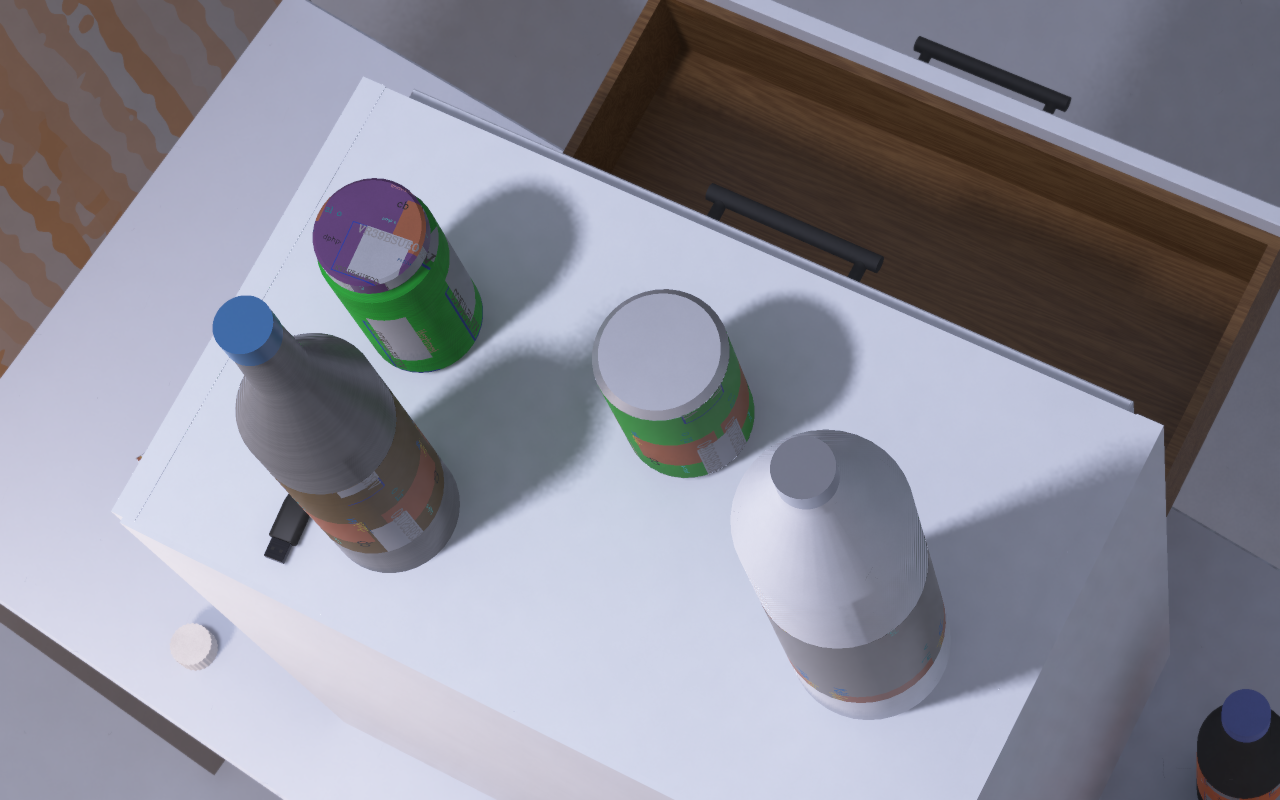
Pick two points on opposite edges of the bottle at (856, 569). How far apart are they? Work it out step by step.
True size ≈ 8.5 cm
Edge pixels: (764, 609), (925, 540)
Size in the image = √((925 - 764)² + (609 - 540)²) = 175 px
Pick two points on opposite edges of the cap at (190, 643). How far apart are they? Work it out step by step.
True size ≈ 3.6 cm
Edge pixels: (175, 631), (212, 661)
Size in the image = √((212 - 175)² + (661 - 631)²) = 48 px
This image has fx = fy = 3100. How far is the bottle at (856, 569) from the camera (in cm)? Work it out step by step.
Depth = focal length × true size / size in the image = 3100 × 8.5 / 175 = 150.6 cm
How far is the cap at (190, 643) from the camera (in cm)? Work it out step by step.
Depth = focal length × true size / size in the image = 3100 × 3.6 / 48 = 232.5 cm
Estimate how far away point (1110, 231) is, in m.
2.13
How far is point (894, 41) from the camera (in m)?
3.31
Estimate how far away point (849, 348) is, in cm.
174.3
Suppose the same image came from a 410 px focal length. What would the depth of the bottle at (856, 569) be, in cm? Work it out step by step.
Depth = focal length × true size / size in the image = 410 × 8.5 / 175 = 19.9 cm
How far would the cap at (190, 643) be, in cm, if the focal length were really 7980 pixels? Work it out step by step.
Depth = focal length × true size / size in the image = 7980 × 3.6 / 48 = 598.5 cm
